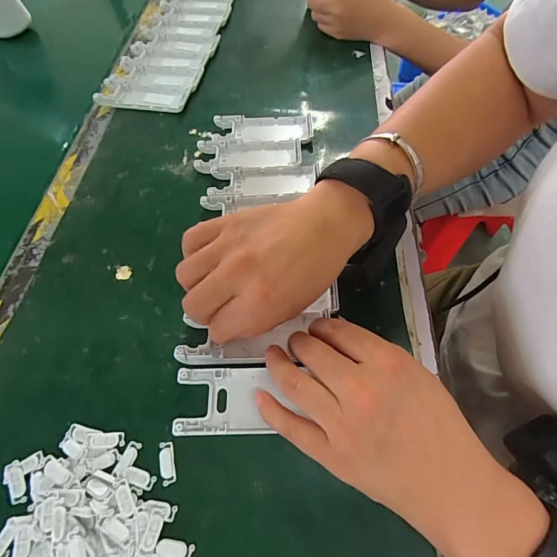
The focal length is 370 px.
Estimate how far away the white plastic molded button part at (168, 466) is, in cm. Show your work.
Endpoints: (164, 442), (169, 485)
Real span ~ 2.6 cm
Span in the image = sqrt((169 - 164)**2 + (485 - 442)**2) = 43 px
Distance from the camera = focal length * real span / span in the image = 370 * 2.6 / 43 = 22.4 cm
